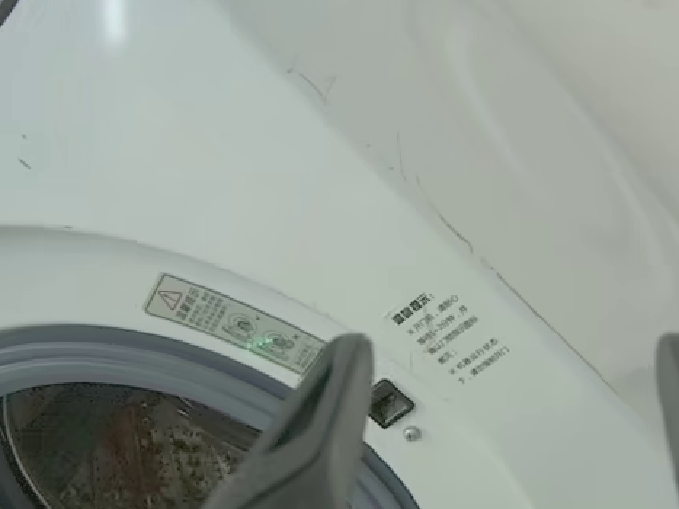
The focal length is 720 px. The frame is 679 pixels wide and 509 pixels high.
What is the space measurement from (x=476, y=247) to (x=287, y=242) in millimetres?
79

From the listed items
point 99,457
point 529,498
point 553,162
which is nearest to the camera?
point 529,498

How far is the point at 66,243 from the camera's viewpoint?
36.4 centimetres

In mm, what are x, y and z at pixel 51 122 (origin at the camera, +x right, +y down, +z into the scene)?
(-110, -51, 319)

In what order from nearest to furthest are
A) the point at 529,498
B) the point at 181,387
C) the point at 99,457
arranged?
the point at 529,498 → the point at 181,387 → the point at 99,457

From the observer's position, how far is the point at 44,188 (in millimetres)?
335

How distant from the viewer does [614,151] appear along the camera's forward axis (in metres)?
0.73

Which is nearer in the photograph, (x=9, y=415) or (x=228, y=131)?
(x=228, y=131)

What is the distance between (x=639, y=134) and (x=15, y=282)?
71.8 cm

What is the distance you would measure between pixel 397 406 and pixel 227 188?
0.14m

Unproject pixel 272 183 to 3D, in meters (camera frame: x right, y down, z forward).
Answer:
(-0.025, -0.028, 0.304)

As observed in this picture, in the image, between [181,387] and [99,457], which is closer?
[181,387]

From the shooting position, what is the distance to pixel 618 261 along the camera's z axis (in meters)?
0.46

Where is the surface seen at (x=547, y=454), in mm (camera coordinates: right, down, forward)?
(99, 96, 330)

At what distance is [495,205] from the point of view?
13.67 inches

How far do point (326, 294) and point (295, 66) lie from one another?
94 millimetres

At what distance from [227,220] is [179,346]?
97mm

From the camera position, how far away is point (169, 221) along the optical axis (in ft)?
1.07

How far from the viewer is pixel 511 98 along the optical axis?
1.675 feet

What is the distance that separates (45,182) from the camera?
1.093ft

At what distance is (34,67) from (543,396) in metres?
0.24

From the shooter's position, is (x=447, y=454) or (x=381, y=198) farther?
(x=447, y=454)

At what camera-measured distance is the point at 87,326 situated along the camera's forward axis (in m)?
0.39
